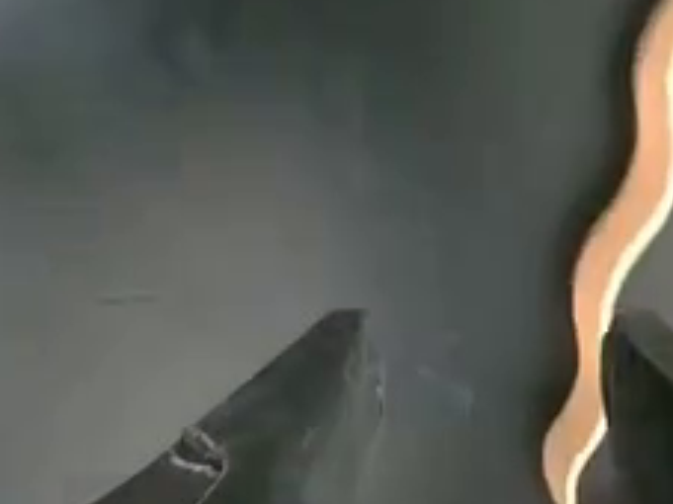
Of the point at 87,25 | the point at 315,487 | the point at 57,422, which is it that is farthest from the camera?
the point at 57,422

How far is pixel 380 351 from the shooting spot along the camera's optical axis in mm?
197

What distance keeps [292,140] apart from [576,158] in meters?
0.06

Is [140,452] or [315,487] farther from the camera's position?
[140,452]

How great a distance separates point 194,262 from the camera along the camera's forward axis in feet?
0.60

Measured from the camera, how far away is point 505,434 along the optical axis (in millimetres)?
209

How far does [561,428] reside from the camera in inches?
8.13

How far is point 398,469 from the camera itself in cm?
20.7

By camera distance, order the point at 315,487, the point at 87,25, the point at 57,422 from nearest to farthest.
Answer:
the point at 315,487
the point at 87,25
the point at 57,422

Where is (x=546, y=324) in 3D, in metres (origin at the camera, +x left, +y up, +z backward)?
(-0.045, -0.015, -0.202)

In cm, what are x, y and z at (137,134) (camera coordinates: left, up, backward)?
(3.5, 2.1, -17.4)

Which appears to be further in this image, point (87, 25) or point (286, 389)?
point (87, 25)

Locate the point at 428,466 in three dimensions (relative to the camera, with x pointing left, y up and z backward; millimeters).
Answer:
(-20, -46, -208)

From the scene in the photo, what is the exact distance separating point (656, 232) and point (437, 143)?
5.3 centimetres

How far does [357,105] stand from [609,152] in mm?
53

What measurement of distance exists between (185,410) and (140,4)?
0.258 feet

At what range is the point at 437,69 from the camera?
18.0cm

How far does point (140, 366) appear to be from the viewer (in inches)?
7.45

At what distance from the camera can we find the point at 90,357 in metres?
0.19

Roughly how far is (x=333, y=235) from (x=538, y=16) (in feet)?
0.19

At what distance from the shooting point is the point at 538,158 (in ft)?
0.62
